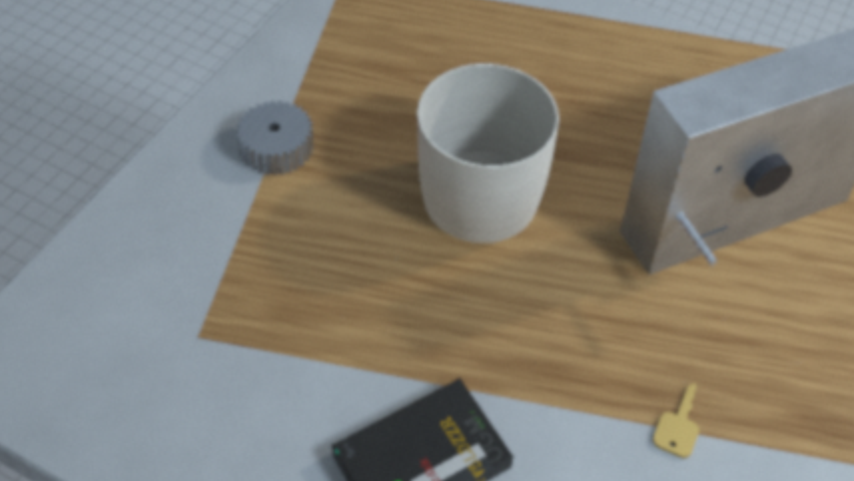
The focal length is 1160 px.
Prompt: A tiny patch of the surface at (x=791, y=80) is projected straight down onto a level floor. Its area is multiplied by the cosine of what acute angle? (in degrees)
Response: 0

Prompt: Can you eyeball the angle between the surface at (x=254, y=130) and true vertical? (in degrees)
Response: 90

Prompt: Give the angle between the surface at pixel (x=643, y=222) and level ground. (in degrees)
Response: 90

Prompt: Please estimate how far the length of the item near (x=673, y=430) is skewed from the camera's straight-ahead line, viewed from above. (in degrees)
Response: 24

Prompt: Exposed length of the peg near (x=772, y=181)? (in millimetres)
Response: 10

